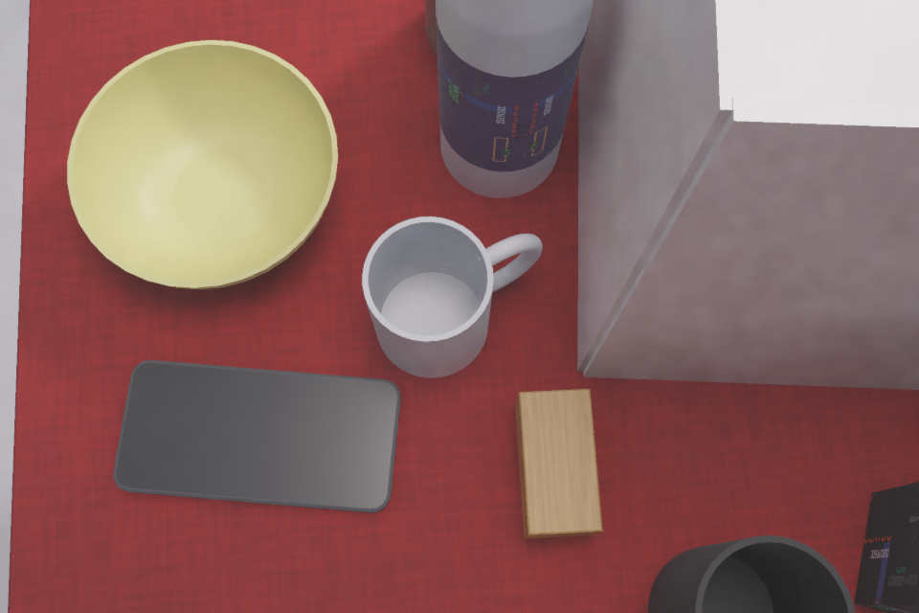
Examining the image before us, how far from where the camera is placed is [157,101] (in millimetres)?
599

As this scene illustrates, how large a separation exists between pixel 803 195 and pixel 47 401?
45.1 cm

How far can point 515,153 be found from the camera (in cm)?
55.1

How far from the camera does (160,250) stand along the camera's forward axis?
23.10 inches

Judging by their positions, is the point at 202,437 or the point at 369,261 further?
the point at 202,437

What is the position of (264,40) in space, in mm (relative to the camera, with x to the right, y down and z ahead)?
(-129, -176, 643)

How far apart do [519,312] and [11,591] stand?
0.330 metres

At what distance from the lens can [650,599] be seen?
0.540 m

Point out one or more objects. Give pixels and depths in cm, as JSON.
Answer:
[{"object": "mug", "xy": [437, 291], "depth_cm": 59.0}, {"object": "block", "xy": [557, 464], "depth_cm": 52.8}]

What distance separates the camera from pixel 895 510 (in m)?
0.522

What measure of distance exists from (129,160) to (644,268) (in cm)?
35.4

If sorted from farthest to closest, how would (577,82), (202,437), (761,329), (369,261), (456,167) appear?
1. (577,82)
2. (456,167)
3. (202,437)
4. (369,261)
5. (761,329)

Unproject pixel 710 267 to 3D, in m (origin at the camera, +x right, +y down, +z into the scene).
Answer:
(0.099, -0.015, 0.382)

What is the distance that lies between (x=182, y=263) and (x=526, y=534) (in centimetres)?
25.8

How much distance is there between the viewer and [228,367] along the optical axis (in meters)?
0.574

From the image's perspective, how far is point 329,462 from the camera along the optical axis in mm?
557

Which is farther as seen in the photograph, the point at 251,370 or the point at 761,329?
the point at 251,370

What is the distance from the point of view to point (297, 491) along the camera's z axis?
55.2 cm
